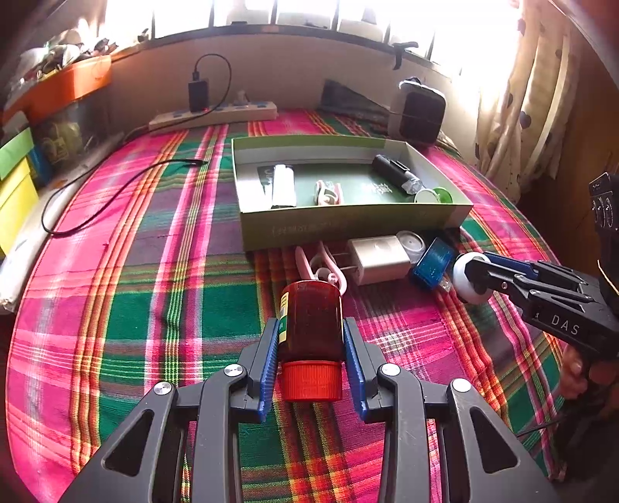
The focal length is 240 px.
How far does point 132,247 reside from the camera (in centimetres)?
16.2

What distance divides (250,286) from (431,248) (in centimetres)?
14.6

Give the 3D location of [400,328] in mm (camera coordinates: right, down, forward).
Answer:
(62, 44, 147)

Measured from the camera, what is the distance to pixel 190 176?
9.30 inches

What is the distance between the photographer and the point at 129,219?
184 millimetres

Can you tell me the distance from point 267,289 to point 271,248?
0.04m

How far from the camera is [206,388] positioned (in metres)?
0.07

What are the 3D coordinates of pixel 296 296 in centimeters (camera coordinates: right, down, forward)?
(-0.6, 1.5, 11.0)

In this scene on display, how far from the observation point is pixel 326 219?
169 mm

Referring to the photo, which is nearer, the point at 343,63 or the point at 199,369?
the point at 199,369

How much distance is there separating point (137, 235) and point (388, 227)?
0.732ft

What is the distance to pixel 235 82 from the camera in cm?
39.9

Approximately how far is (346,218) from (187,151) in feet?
0.85

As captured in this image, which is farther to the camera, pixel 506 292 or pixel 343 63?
pixel 343 63

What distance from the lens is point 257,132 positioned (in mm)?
343

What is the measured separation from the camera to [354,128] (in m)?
0.42

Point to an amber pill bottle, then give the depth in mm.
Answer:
[310, 319], 103 mm

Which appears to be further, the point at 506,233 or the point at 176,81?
the point at 176,81
